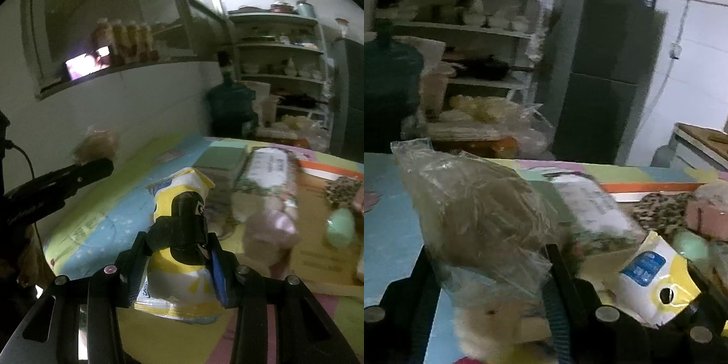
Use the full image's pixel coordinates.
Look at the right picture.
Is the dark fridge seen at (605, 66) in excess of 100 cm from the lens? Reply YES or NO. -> YES.
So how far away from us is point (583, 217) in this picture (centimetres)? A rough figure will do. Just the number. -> 29
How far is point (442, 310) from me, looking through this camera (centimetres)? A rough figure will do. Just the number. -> 23
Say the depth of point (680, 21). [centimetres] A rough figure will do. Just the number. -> 189
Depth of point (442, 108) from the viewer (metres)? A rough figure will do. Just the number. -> 1.56
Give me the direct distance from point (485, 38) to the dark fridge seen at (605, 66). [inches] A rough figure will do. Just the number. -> 32
